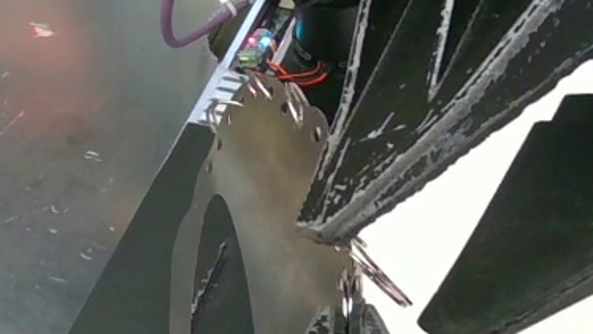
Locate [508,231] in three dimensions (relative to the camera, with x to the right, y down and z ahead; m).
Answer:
(0.043, 0.013, 0.134)

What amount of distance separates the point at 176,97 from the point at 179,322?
0.18 m

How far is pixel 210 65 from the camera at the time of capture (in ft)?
1.78

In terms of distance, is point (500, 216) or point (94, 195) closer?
point (500, 216)

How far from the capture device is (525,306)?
135 millimetres

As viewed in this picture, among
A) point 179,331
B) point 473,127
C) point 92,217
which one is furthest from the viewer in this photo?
point 92,217

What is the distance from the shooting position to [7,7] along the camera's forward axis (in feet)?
1.94

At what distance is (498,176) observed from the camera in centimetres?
46.1

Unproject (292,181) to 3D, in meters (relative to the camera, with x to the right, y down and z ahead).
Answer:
(-0.001, 0.004, 0.188)

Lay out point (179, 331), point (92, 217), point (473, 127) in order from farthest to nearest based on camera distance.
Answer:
point (92, 217) > point (179, 331) > point (473, 127)

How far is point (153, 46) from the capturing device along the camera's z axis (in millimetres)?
556

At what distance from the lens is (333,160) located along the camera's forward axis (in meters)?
0.14

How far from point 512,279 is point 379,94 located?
0.151 feet

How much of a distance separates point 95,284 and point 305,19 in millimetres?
241

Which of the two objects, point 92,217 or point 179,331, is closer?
point 179,331

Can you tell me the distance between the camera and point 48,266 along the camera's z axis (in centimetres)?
43.8

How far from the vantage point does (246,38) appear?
556 millimetres

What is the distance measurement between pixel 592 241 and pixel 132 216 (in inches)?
14.58

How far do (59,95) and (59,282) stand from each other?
0.16 metres

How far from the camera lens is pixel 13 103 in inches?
20.69

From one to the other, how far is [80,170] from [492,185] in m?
0.28

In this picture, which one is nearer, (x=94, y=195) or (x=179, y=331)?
(x=179, y=331)

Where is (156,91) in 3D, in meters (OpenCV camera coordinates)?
(-0.102, -0.055, 0.526)
